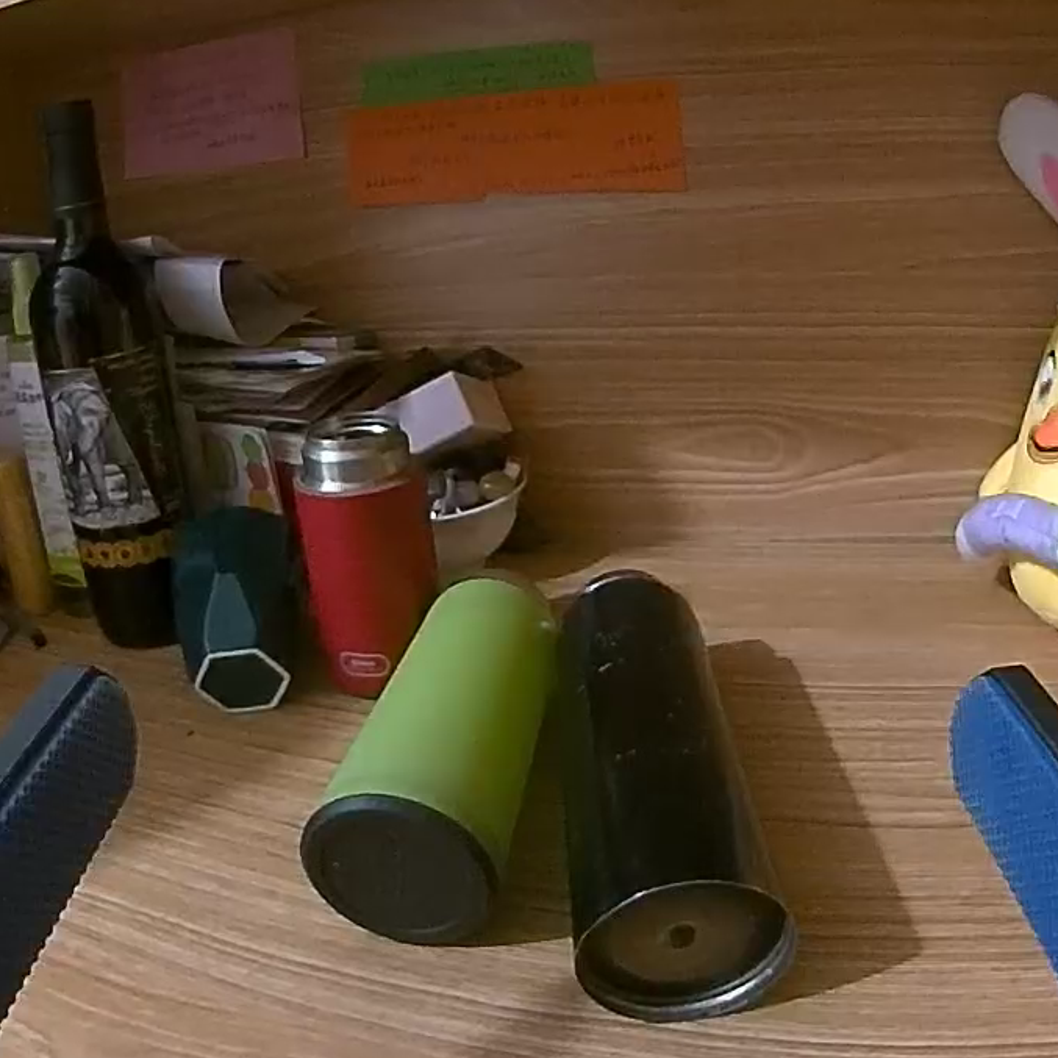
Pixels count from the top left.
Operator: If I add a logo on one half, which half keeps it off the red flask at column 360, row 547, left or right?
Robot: right
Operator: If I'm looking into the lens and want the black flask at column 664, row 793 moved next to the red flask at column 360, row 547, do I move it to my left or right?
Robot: right
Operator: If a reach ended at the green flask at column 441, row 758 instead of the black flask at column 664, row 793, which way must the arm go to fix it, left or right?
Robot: right
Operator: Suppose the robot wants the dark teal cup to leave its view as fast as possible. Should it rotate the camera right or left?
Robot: right
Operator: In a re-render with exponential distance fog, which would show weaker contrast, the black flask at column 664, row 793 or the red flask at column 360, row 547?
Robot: the red flask
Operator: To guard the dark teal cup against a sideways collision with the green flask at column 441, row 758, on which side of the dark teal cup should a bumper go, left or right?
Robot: right
